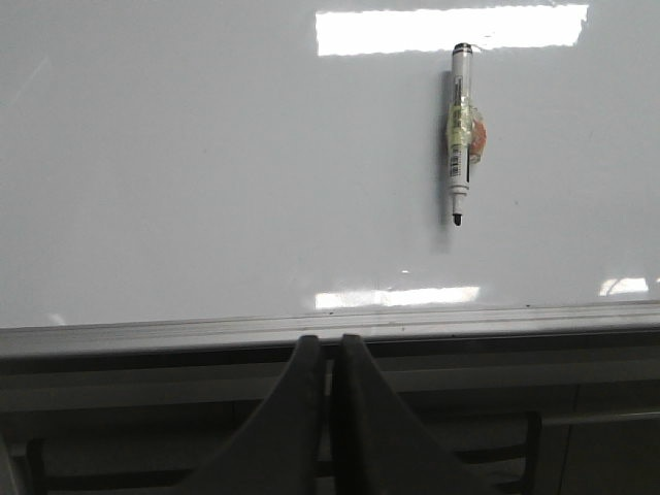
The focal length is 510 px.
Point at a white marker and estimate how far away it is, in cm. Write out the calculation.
Pixel: (459, 123)
Edges: (459, 43), (459, 225)
Size in the image = 225 - 43 = 182 px
True size ≈ 13.4 cm
Distance from the camera = focal length · true size / size in the image = 510 · 13.4 / 182 = 37.5 cm
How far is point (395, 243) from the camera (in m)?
0.358
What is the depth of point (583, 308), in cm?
35.8
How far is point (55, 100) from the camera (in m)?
0.360
